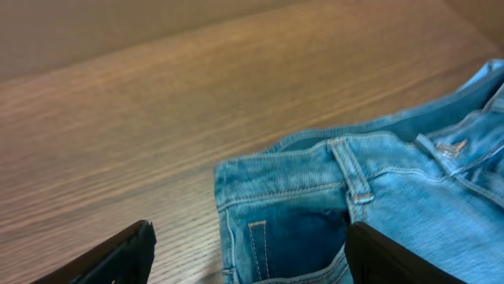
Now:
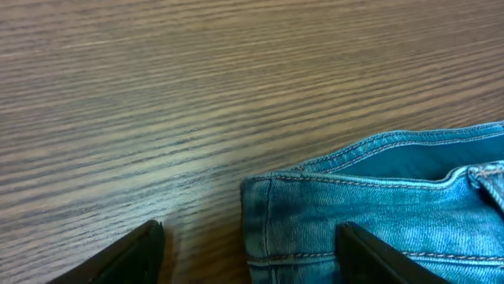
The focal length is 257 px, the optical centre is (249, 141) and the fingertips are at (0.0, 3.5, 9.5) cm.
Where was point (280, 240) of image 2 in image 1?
[229, 193]
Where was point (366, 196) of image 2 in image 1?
[271, 164]
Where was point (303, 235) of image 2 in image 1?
[240, 188]
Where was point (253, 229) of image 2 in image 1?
[218, 191]
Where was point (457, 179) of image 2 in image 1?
[320, 149]
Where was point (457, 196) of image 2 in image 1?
[319, 158]
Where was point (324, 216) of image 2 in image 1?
[250, 178]
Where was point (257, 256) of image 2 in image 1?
[220, 205]
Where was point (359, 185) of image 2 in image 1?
[267, 159]
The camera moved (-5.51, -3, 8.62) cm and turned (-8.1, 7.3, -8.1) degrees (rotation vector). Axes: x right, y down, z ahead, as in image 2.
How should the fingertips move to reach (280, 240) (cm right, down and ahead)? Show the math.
Match in image 1: (229, 193)
Lens distortion: small
With the camera's turn undone = (229, 193) rotated by (8.1, -7.3, 8.1) degrees = (192, 151)
Disparity in y = 151 - 240 = -89 px
Pixels from centre = 151 - 141 = 10 px
Depth = (focal length * move down - pixels from centre * move ahead) / disparity = (257 * (-3) - 10 * 8.62) / (-89) = (-771 - 86.2) / (-89) = -857.2 / (-89) = 9.6 cm
Right of the camera = (x - centre x) * depth / focal length = (280 - 249) * 9.6 / 257 = 1.2 cm
Down from the camera = (y - centre y) * depth / focal length = (240 - 141) * 9.6 / 257 = 3.7 cm
Offset = (right, down, depth) - fingertips = (1.2, 3.7, 9.6) - (0.0, 3.5, 9.5) = (1.2, 0.2, 0.1) cm
Would the fingertips close on that exact spot? yes
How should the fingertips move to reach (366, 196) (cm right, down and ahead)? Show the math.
Match in image 1: (271, 164)
Lens distortion: small
With the camera's turn undone = (271, 164) rotated by (8.1, -7.3, 8.1) degrees = (237, 128)
Disparity in x = 237 - 366 = -129 px
Pixels from centre = 237 - 249 = -12 px
Depth = (focal length * move right - pixels from centre * move ahead) / disparity = (257 * (-5.51) - (-12) * 8.62) / (-129) = (-1416.07 - (-103.44)) / (-129) = -1312.63 / (-129) = 10.2 cm
Right of the camera = (x - centre x) * depth / focal length = (366 - 249) * 10.2 / 257 = 4.6 cm
Down from the camera = (y - centre y) * depth / focal length = (196 - 141) * 10.2 / 257 = 2.2 cm
Offset = (right, down, depth) - fingertips = (4.6, 2.2, 10.2) - (0.0, 3.5, 9.5) = (4.6, -1.3, 0.7) cm
Would the fingertips close on that exact spot? maybe
